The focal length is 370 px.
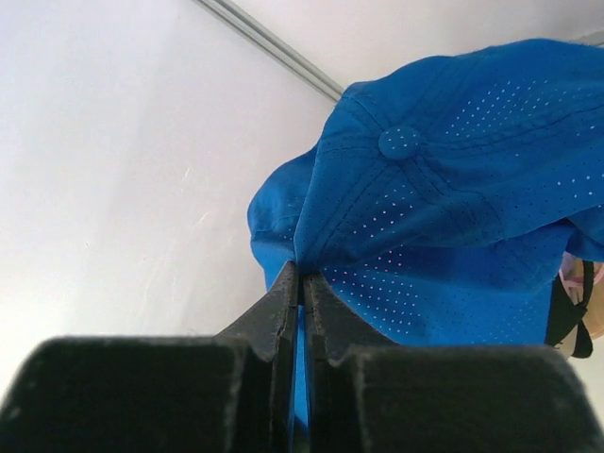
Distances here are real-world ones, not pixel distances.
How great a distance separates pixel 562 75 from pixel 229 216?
0.655 m

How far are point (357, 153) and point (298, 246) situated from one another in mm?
53

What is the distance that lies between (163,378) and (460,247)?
16.1 cm

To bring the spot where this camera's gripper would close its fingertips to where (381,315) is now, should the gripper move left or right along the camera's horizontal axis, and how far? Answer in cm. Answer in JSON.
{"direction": "right", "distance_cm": 3.5}

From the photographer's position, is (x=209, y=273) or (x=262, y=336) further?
(x=209, y=273)

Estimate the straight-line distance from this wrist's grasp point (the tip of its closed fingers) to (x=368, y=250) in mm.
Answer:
30

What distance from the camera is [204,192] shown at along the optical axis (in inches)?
28.66

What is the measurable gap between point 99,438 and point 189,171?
0.718 metres

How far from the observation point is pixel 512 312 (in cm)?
17.2

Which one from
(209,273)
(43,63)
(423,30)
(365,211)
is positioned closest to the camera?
(365,211)

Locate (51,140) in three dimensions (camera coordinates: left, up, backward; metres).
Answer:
(0.394, 0.134, -0.567)

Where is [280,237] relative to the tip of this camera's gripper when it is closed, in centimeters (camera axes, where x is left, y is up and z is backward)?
(1.0, 1.2, -2.5)

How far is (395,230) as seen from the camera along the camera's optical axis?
15.8cm

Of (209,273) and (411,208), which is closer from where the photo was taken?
(411,208)

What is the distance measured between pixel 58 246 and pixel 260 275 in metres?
0.383

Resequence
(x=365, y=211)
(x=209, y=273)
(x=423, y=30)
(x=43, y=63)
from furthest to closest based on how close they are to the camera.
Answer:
(x=209, y=273)
(x=423, y=30)
(x=43, y=63)
(x=365, y=211)

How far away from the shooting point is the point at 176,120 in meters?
0.685

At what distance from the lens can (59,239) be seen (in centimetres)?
58.3

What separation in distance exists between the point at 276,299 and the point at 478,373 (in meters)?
0.073

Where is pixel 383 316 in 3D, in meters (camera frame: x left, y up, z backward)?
(-0.034, -0.040, -0.161)

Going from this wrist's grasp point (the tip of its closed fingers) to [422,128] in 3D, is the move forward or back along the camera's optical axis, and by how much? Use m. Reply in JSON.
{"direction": "forward", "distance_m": 0.025}

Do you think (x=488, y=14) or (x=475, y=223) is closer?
(x=475, y=223)

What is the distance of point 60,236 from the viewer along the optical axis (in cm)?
58.4

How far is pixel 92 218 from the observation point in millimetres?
611

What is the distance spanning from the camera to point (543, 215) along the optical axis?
0.161m

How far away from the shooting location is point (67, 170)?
0.583 m

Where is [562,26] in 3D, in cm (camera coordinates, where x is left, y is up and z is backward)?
(-39.1, 30.3, -55.5)
